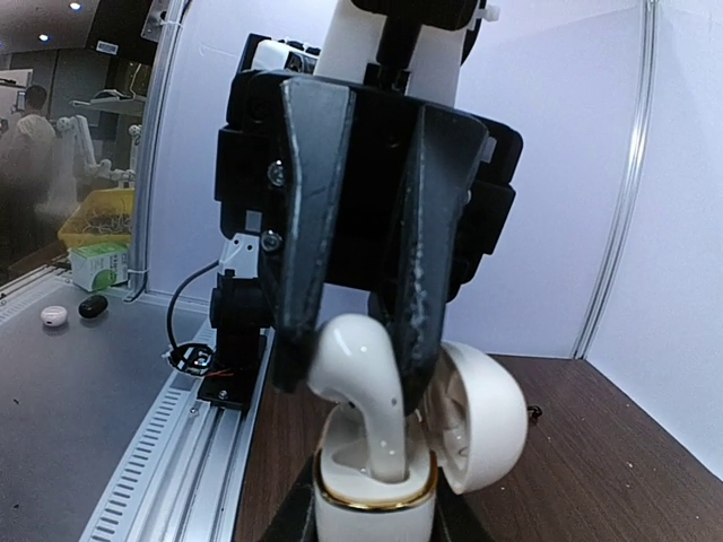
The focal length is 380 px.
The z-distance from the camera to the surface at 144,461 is 309 mm.
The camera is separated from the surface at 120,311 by 587 mm.
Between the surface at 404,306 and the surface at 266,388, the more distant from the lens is the surface at 266,388.
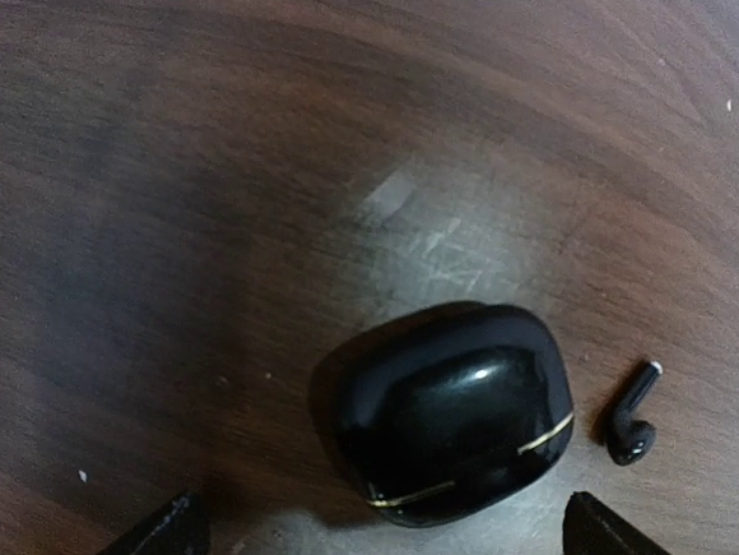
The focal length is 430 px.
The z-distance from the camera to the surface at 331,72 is 97 mm.
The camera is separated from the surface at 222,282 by 95 mm.
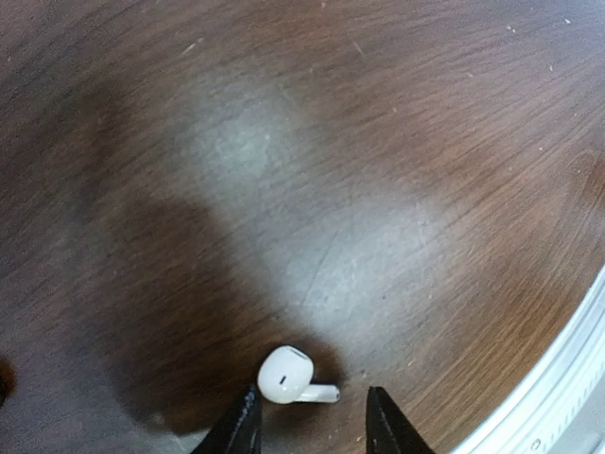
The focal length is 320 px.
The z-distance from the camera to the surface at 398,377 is 114 mm.
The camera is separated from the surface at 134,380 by 83 mm.
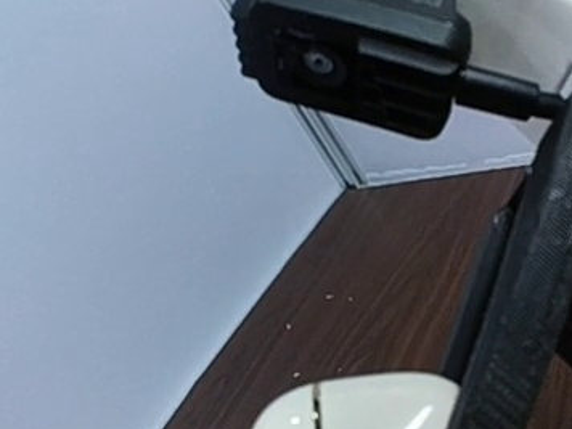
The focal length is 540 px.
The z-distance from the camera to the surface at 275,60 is 124 mm.
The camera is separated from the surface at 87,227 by 612 mm.
